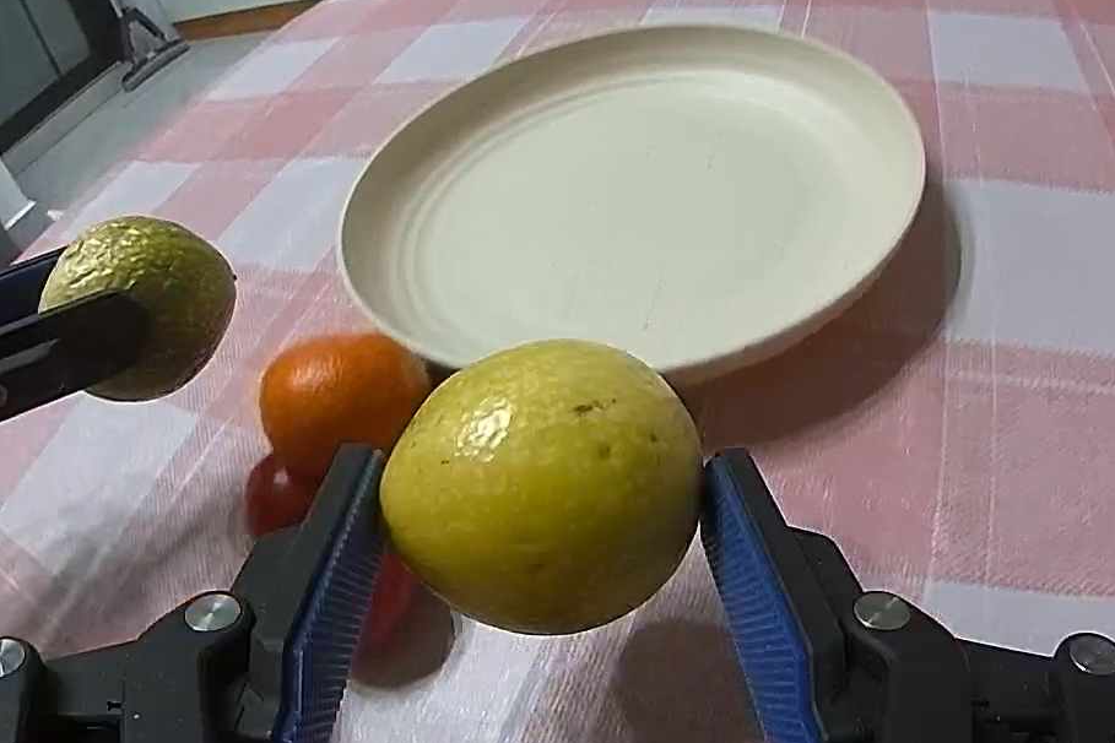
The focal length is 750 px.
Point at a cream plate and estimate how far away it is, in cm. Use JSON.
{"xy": [682, 196], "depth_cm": 25.1}
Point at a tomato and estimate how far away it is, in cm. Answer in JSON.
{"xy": [280, 495], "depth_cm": 16.4}
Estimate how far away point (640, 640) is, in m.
0.147
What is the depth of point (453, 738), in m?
0.138
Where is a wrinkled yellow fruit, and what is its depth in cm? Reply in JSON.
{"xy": [540, 489], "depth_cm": 9.8}
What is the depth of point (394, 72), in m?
0.395
